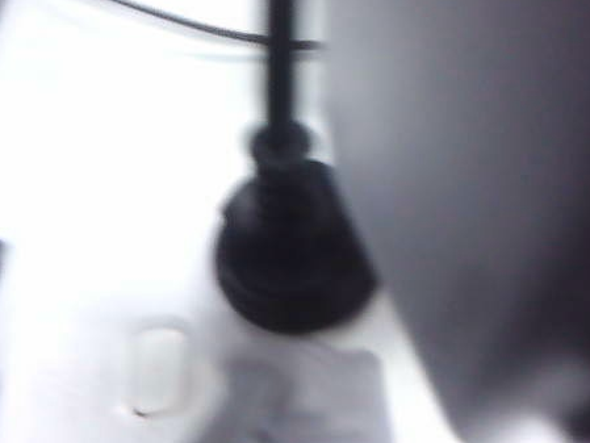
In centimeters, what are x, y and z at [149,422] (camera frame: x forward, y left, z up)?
(14.3, 3.5, -4.8)

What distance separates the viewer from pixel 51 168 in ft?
0.618

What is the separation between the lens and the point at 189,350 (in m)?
0.151

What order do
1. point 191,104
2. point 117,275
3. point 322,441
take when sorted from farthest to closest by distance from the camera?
point 191,104, point 117,275, point 322,441

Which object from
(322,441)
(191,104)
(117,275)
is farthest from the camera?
(191,104)

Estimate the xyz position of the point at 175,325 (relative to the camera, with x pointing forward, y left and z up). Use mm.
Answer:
(155, 31, -27)

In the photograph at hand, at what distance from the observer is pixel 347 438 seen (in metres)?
0.134

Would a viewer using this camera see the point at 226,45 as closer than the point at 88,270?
No

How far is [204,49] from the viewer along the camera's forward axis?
0.201 meters

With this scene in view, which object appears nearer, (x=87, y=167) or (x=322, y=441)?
(x=322, y=441)

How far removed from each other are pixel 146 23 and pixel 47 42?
0.036 metres

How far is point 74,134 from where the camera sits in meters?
0.193

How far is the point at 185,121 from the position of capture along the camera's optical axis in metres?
0.188

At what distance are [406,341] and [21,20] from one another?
7.21 inches

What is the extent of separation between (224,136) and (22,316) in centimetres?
7.6

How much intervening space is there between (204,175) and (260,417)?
2.88 inches

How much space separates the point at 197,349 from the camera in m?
0.151

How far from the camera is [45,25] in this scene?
0.220 m

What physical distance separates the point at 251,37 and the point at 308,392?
0.119m

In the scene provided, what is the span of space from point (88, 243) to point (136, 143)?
1.39 inches

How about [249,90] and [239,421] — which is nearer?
[239,421]

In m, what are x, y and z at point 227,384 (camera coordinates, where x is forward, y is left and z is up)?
(0.144, 0.016, -0.040)

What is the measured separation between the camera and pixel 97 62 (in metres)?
0.207
